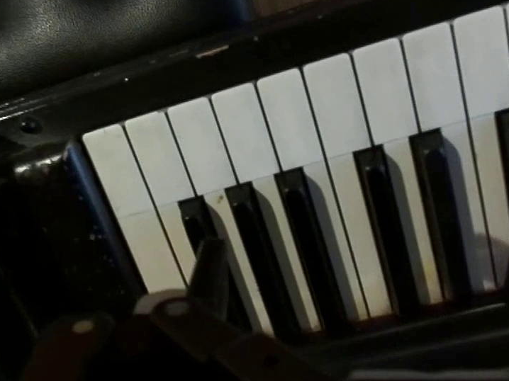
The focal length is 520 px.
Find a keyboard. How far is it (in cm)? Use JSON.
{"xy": [504, 127], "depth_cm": 25.0}
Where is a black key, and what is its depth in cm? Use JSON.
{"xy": [371, 156], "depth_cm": 26.0}
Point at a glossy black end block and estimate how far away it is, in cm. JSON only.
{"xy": [289, 180], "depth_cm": 26.6}
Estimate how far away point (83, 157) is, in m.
0.266
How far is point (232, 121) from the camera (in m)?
0.258
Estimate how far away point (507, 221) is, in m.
0.268
